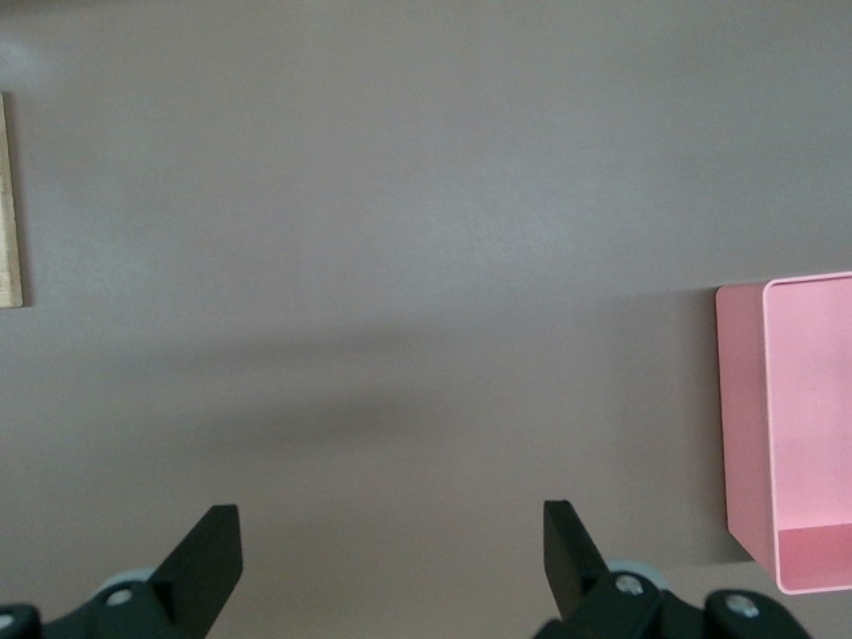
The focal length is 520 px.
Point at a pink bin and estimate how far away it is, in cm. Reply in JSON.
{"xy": [786, 329], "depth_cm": 58.9}
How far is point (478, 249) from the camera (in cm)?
58.4
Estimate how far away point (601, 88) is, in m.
0.57
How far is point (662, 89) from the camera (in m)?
0.57
